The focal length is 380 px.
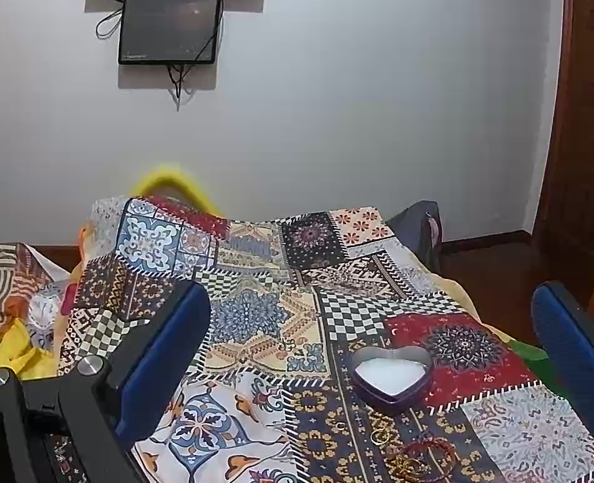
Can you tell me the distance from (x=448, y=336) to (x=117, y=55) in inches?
58.75

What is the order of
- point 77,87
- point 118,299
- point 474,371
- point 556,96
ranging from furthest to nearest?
1. point 556,96
2. point 77,87
3. point 118,299
4. point 474,371

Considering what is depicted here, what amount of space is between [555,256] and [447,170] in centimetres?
85.8

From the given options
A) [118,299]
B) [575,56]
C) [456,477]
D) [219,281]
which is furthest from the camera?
[575,56]

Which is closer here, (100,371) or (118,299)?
(100,371)

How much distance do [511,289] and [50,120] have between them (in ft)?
7.542

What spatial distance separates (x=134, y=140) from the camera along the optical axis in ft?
4.743

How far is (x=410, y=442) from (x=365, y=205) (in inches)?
60.04

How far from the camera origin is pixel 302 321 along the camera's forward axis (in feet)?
1.856

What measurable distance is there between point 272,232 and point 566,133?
5.757 ft

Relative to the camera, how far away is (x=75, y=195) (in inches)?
57.88

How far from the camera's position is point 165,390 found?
0.298 ft

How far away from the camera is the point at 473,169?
189.0 cm

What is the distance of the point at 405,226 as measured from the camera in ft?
5.545

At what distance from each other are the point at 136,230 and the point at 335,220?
1.672ft

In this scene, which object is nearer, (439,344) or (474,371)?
(474,371)

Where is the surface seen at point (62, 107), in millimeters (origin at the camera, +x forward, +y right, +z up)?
(1309, -1006, 489)

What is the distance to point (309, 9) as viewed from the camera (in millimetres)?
1375

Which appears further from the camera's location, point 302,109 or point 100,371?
point 302,109

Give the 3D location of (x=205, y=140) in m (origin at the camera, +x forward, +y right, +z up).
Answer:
(1.517, -0.387, 0.402)

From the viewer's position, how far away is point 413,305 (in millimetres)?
654

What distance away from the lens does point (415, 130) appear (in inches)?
67.43

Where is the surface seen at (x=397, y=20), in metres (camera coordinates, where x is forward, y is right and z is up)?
(1.467, 0.427, 0.982)
